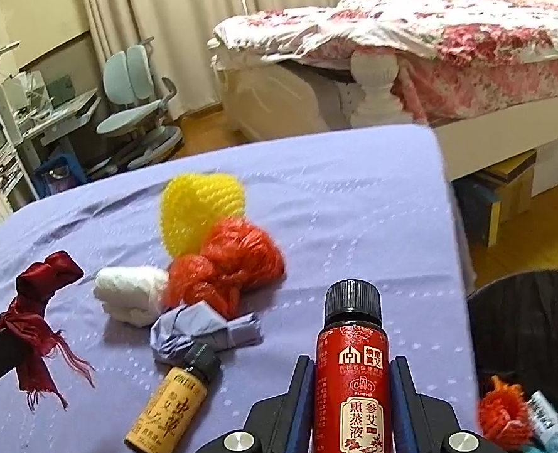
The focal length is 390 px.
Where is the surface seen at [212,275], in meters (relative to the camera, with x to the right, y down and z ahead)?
(-0.041, 0.029, 0.232)

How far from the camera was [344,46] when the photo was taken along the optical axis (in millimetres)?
690

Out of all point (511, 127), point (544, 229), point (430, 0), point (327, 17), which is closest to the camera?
point (511, 127)

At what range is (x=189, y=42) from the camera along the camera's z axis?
2660mm

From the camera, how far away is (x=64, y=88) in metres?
2.47

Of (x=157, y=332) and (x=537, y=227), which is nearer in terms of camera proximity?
(x=157, y=332)

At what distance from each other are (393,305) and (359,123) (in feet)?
2.07

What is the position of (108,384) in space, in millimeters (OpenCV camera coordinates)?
(-117, 98, 223)

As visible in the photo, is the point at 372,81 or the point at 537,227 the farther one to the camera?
the point at 537,227

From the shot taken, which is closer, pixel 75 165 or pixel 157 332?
pixel 157 332

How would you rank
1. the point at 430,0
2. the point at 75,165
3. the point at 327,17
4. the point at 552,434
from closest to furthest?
the point at 552,434 → the point at 327,17 → the point at 430,0 → the point at 75,165

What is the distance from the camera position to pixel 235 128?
2.47 meters

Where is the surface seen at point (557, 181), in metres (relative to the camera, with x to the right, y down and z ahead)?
(1.000, -0.198, 1.146)

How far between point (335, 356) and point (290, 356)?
0.10 m

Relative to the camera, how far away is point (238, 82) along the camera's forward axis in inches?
78.44

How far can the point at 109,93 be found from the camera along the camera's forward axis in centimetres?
239.5

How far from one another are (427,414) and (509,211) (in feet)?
3.89

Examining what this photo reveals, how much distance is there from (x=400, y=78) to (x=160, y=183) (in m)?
0.52

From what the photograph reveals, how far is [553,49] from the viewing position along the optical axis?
0.80 metres

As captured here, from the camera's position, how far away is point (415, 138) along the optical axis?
375mm

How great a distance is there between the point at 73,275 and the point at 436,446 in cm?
16.4

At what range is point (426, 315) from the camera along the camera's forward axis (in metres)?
0.19

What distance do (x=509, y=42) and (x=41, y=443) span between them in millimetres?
1089
